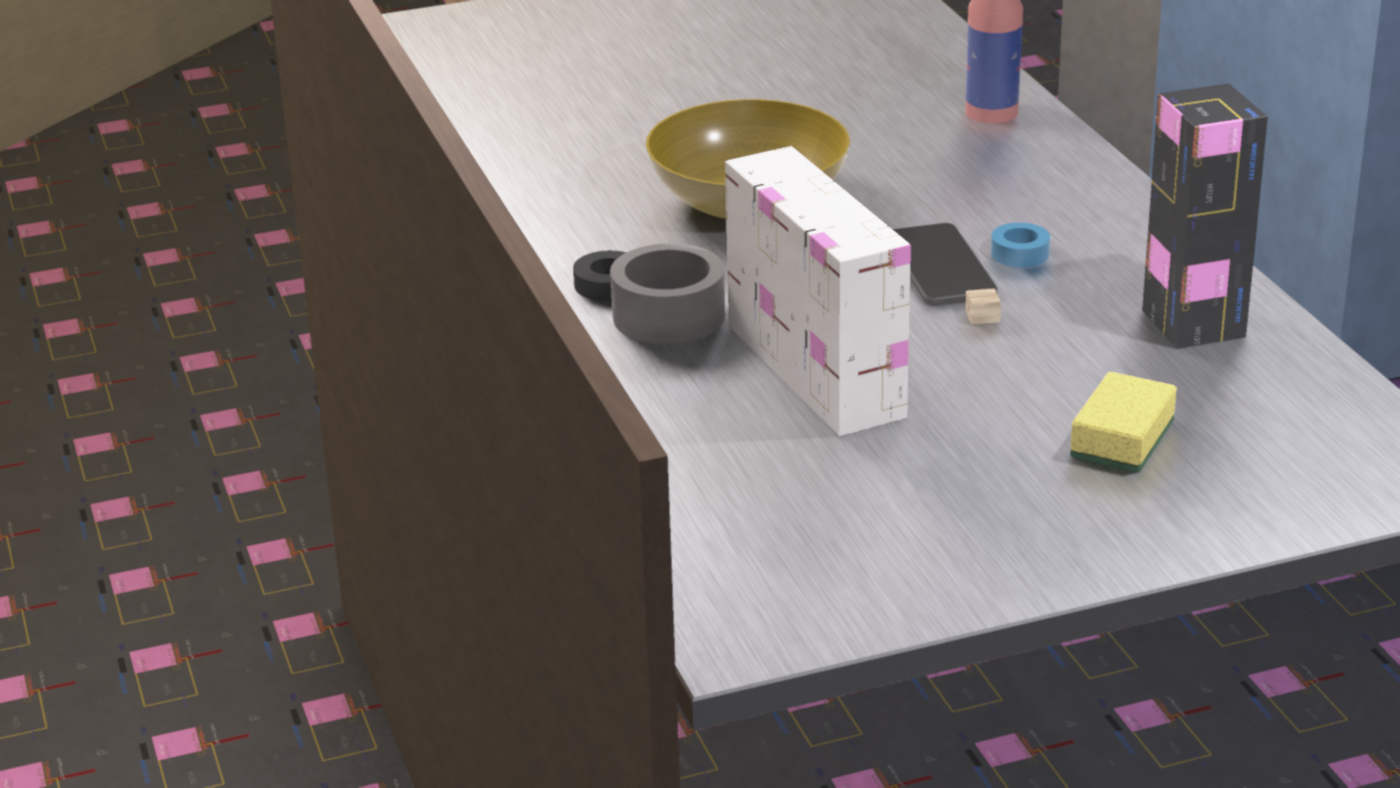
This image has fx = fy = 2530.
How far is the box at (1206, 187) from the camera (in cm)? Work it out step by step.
Actual size ≈ 22.5 cm
Opposite edges: (1195, 345), (1214, 85)
Size in the image = √((1214 − 1195)² + (345 − 85)²) = 261 px
Depth = focal length × actual size / size in the image = 2530 × 22.5 / 261 = 218.1 cm
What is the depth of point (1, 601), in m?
3.31
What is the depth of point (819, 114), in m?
2.48
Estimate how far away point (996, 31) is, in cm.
255.0
